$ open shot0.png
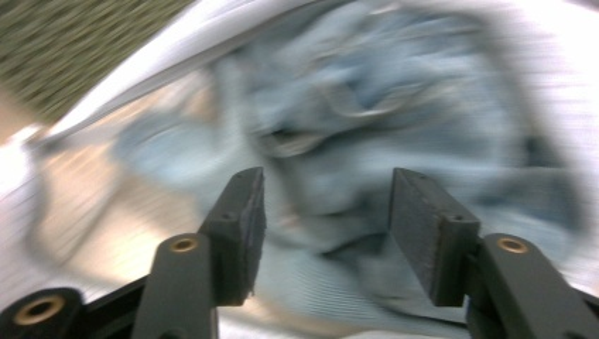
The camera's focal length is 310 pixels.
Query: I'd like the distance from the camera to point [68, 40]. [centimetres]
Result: 22.1
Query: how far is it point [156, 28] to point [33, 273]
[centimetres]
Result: 21.1
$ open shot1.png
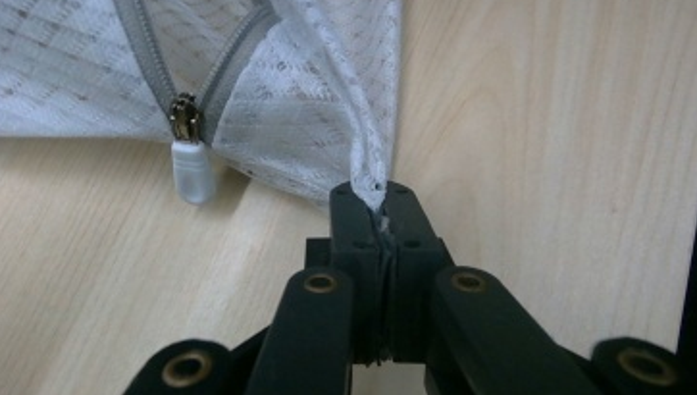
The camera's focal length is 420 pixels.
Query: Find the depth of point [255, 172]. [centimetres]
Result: 9.9
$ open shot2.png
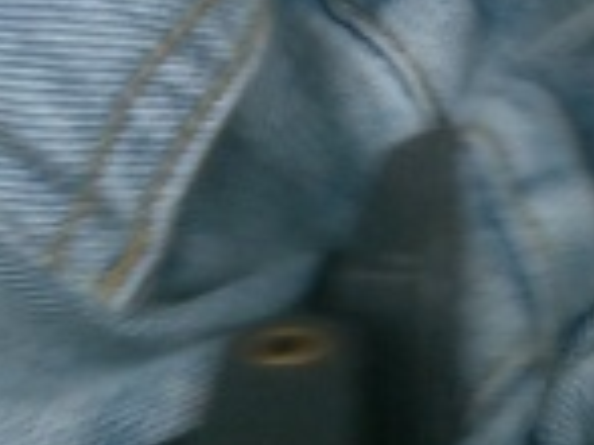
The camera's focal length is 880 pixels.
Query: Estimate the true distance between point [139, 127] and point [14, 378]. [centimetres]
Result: 2.6
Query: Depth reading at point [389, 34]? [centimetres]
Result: 11.4
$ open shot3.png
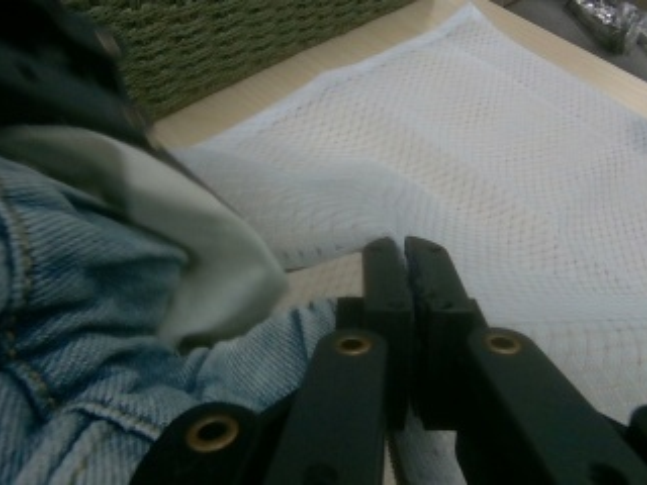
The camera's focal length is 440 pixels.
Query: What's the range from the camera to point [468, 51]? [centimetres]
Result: 36.8
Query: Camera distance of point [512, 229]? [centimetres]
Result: 25.9
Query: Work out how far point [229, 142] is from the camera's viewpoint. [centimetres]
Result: 28.6
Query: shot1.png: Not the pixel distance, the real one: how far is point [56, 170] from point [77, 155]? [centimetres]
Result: 0.7
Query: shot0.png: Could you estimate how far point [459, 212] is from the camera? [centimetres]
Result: 7.3
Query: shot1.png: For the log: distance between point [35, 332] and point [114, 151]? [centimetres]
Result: 5.4
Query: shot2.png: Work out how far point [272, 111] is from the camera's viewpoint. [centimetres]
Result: 10.4
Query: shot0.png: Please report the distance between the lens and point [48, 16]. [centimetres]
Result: 20.5
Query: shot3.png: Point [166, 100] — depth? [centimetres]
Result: 29.4
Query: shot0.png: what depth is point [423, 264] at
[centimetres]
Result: 7.8
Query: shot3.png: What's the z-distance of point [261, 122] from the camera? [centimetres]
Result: 29.9
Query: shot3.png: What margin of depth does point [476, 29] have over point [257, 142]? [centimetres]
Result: 9.8
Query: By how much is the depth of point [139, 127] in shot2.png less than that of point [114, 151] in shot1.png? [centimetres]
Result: 2.7
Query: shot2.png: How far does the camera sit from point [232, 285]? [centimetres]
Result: 9.9
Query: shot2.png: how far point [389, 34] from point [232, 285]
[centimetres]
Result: 3.9
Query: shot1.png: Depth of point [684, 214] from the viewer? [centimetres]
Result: 11.7
